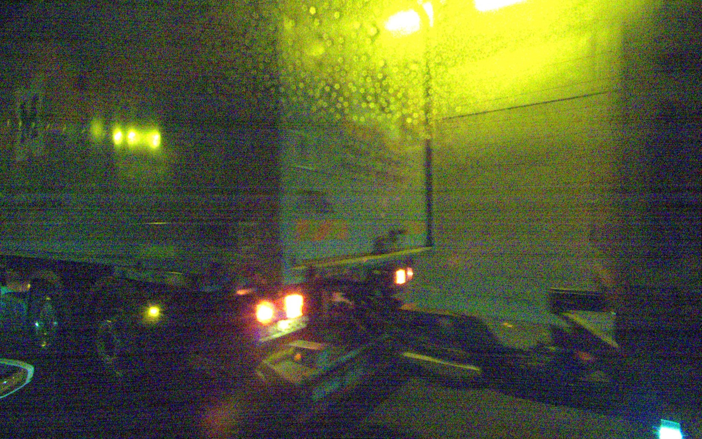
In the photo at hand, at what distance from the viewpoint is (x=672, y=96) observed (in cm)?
117

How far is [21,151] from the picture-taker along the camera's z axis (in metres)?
4.22

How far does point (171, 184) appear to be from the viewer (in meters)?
2.60

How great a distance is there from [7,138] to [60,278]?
7.24 ft

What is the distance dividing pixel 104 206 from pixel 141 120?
0.88 metres

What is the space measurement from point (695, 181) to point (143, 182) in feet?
10.4

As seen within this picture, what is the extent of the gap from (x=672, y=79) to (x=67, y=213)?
14.8 feet

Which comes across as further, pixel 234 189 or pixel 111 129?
pixel 111 129

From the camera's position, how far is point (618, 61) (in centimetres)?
127

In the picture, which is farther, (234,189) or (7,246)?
(7,246)

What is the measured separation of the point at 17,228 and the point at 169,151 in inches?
126

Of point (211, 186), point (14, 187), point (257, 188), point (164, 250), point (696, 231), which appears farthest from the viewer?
point (14, 187)

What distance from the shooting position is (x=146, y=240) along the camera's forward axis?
2764mm

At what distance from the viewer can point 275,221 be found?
2.05m

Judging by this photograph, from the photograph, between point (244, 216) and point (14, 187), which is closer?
point (244, 216)

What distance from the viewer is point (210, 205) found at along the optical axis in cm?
237

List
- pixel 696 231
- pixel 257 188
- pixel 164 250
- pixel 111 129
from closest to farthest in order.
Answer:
pixel 696 231, pixel 257 188, pixel 164 250, pixel 111 129

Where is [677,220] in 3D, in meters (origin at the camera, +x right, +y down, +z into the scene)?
(0.99, -0.02, 1.09)

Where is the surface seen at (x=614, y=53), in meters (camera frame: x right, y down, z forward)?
(0.86, -0.54, 1.17)

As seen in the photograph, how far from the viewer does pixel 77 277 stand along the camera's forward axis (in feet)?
12.6

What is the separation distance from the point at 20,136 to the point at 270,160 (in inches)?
162

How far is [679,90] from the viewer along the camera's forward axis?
1.07 m

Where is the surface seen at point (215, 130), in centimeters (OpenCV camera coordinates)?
(-88, -60, 233)
